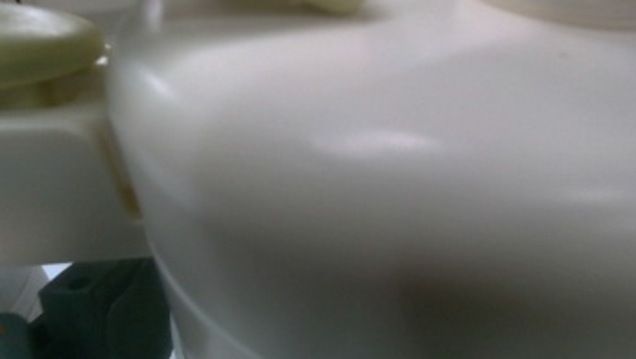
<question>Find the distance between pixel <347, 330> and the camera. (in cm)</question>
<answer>roughly 4.2 centimeters</answer>
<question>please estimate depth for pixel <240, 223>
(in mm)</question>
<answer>roughly 41 millimeters</answer>
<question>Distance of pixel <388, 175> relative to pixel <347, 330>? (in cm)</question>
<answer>roughly 1.7 centimeters</answer>
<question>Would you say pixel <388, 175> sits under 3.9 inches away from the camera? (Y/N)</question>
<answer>Y</answer>
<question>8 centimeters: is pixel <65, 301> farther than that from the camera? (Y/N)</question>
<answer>N</answer>
